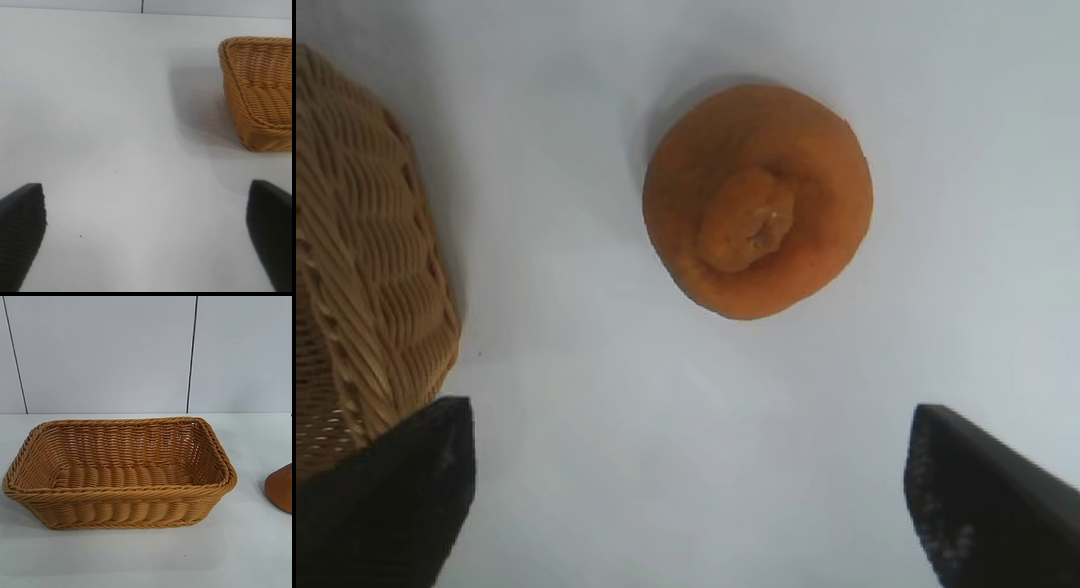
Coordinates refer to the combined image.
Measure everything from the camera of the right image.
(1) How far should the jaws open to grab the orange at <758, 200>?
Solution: 81 millimetres.
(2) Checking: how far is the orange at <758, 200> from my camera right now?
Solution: 193 millimetres.
